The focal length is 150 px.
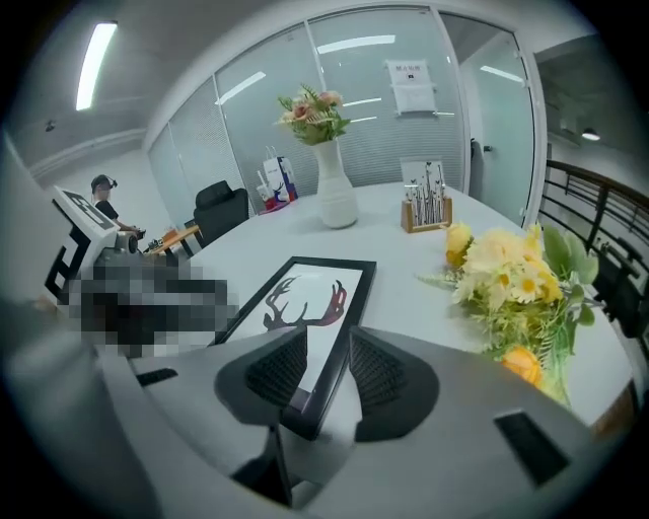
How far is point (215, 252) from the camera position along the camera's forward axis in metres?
0.463

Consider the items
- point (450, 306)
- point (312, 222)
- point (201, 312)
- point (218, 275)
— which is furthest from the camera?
point (312, 222)

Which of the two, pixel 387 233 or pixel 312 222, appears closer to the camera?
pixel 387 233

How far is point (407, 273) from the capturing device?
197 millimetres

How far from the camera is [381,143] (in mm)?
1055

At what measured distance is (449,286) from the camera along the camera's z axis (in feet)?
0.511

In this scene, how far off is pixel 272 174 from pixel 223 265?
0.706m

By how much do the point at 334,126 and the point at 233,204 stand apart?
1208mm

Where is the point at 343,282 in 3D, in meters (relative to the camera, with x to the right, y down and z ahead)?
(0.022, 0.035, 0.198)

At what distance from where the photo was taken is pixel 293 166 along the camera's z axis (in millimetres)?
1330

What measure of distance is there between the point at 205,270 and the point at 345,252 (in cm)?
38.4

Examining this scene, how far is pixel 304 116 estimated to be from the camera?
232 mm

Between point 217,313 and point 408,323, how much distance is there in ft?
0.586

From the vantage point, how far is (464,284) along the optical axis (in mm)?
116

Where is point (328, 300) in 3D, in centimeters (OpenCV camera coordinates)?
(0.1, 5.4, 17.7)

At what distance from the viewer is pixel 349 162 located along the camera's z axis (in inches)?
47.55

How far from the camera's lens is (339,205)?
13.40 inches

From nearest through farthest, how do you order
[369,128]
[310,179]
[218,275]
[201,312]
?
[201,312] → [218,275] → [369,128] → [310,179]

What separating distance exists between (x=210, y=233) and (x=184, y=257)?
4.008ft

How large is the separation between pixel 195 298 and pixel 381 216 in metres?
0.415

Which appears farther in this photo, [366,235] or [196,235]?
[196,235]

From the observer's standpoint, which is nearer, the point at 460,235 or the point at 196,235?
the point at 460,235

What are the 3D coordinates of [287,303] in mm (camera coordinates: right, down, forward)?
(-50, 61, 187)
